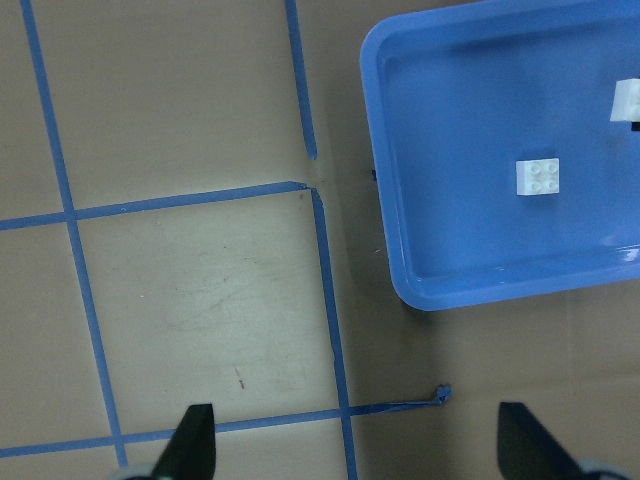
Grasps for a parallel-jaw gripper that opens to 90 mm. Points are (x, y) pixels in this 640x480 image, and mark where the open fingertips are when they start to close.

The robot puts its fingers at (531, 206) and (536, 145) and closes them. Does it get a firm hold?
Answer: Yes

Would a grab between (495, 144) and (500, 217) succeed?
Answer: No

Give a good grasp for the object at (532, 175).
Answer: [[505, 179], [561, 175]]

